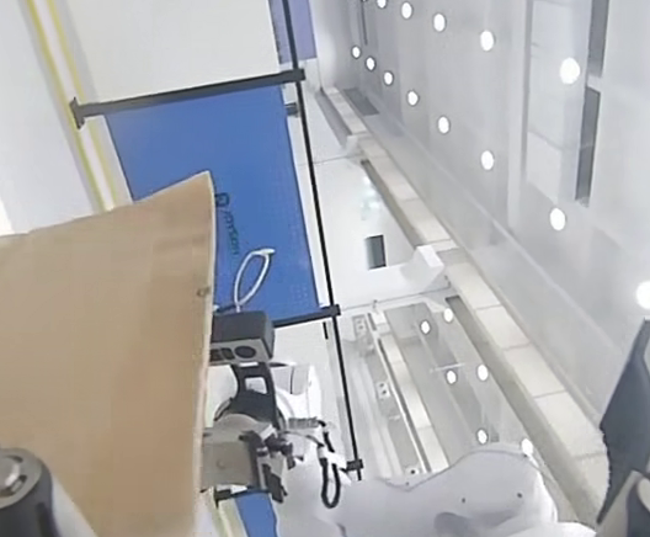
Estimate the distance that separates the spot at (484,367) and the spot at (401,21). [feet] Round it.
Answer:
15
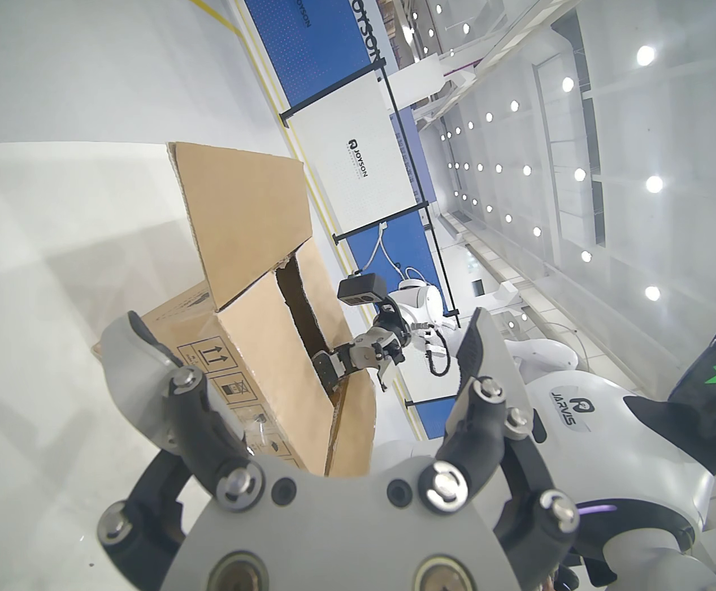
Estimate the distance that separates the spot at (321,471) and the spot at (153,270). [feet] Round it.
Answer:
1
